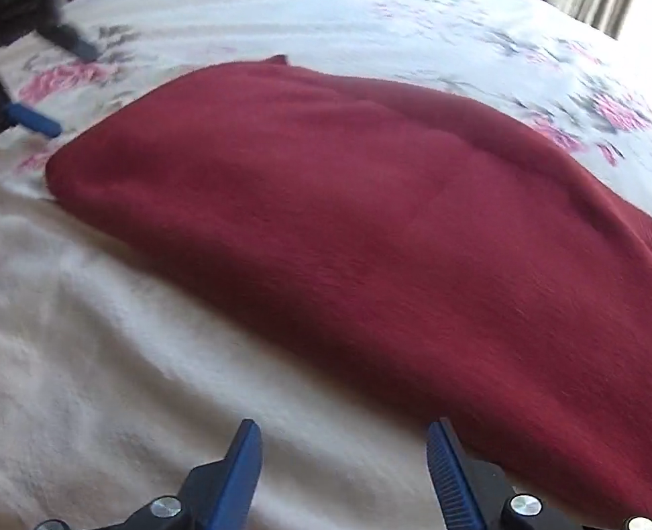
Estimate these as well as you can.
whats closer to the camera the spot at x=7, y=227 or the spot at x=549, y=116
The spot at x=7, y=227.
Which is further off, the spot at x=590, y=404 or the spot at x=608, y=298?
The more distant is the spot at x=608, y=298.
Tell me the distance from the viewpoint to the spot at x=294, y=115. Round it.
About 34 centimeters.
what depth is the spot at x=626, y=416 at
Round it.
It's roughly 17 centimeters from the lens.
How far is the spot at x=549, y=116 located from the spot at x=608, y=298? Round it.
About 34 centimeters.
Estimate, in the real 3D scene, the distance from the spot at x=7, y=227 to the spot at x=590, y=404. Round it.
40 centimeters or so.
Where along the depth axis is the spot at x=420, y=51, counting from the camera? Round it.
Estimated at 55 centimeters.
